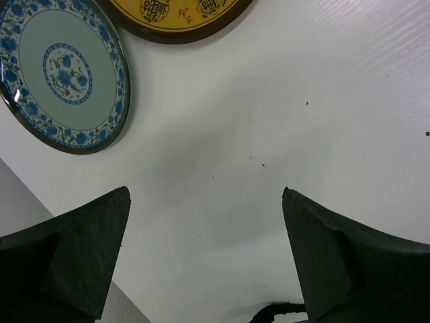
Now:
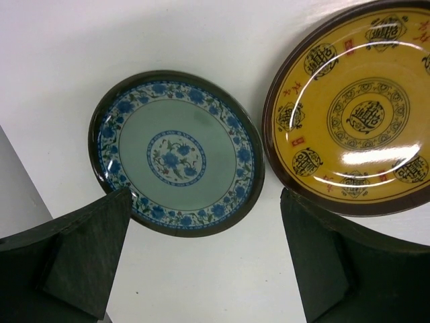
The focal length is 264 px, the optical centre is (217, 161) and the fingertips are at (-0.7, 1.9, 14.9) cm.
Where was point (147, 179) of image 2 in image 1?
[60, 108]
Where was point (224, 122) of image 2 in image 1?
[74, 10]
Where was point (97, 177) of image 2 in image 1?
[25, 126]
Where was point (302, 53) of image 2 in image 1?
out of view
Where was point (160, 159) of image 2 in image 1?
[57, 81]
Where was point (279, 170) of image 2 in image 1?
[133, 28]
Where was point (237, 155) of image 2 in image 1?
[102, 38]
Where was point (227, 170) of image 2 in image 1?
[104, 60]
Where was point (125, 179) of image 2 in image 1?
[46, 117]
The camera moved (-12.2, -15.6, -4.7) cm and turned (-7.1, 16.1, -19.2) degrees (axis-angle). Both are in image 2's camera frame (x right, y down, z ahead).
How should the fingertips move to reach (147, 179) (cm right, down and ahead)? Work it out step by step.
Same point in image 1: (60, 108)
Lens distortion: small
With the camera's turn undone = (60, 108) rotated by (7.1, -16.1, 19.2) degrees = (-32, -24)
Shift in y = -24 − 179 = -203 px
Pixels from centre = -24 − 161 = -185 px
Depth = (focal length × move down − pixels from centre × move ahead) ÷ shift = (264 × (-15.6) − (-185) × (-4.7)) ÷ (-203) = (-4118.4 − 869.5) ÷ (-203) = -4987.9 ÷ (-203) = 24.6 cm
Right of the camera = (x − centre x) × depth ÷ focal length = (147 − 217) × 24.6 ÷ 264 = -6.5 cm
Down from the camera = (y − centre y) × depth ÷ focal length = (179 − 161) × 24.6 ÷ 264 = 1.7 cm
Offset = (right, down, depth) − fingertips = (-6.5, 1.7, 24.6) − (-0.7, 1.9, 14.9) = (-5.8, -0.2, 9.7) cm
If I closed now, would that point be between the fingertips? no
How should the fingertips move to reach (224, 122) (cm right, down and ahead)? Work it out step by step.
Same point in image 1: (74, 10)
Lens distortion: small
With the camera's turn undone = (74, 10) rotated by (7.1, -16.1, 19.2) degrees = (25, -143)
Shift in y = -143 − 122 = -265 px
Pixels from centre = -143 − 161 = -304 px
Depth = (focal length × move down − pixels from centre × move ahead) ÷ shift = (264 × (-15.6) − (-304) × (-4.7)) ÷ (-265) = (-4118.4 − 1428.8) ÷ (-265) = -5547.2 ÷ (-265) = 20.9 cm
Right of the camera = (x − centre x) × depth ÷ focal length = (224 − 217) × 20.9 ÷ 264 = 0.6 cm
Down from the camera = (y − centre y) × depth ÷ focal length = (122 − 161) × 20.9 ÷ 264 = -3.1 cm
Offset = (right, down, depth) − fingertips = (0.6, -3.1, 20.9) − (-0.7, 1.9, 14.9) = (1.3, -5.0, 6.0) cm
If I closed now, would that point be between the fingertips? no
